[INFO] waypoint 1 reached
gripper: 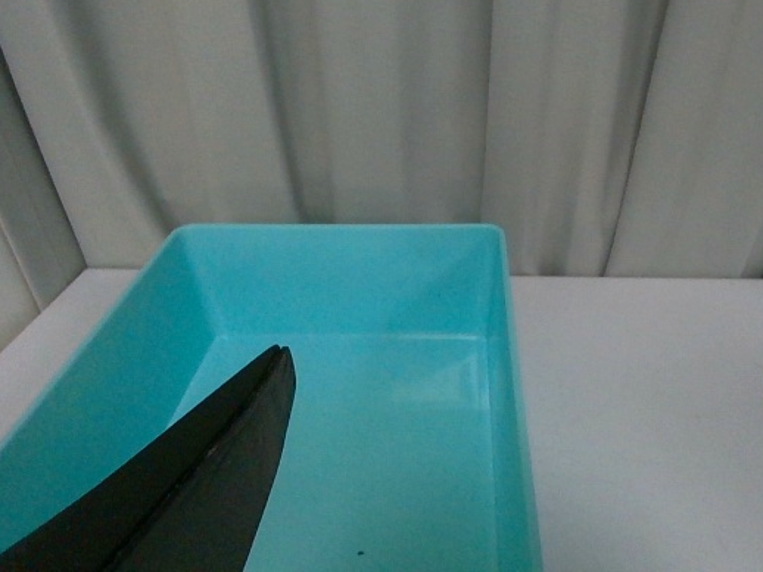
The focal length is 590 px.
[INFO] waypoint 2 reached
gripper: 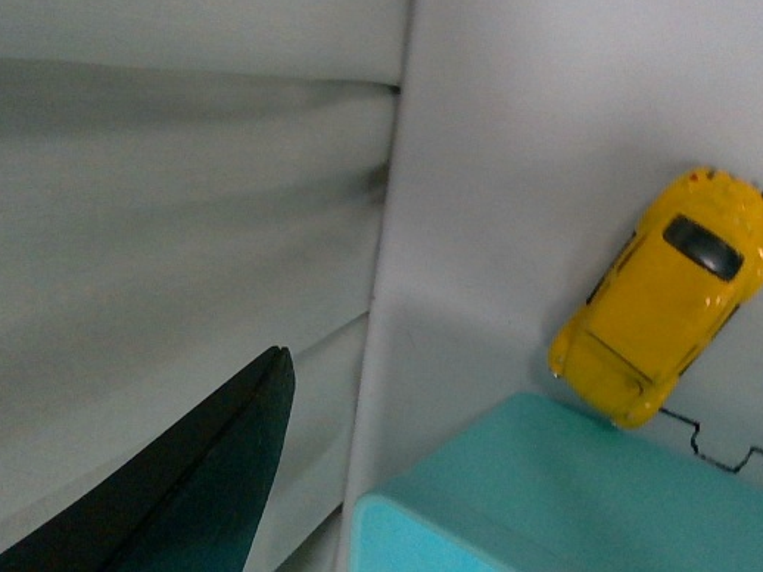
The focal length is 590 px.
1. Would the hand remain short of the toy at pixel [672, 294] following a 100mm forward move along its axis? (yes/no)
no
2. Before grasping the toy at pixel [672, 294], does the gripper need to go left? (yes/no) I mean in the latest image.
no
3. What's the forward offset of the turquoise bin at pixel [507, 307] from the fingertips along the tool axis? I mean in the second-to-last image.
That'd be 200mm.
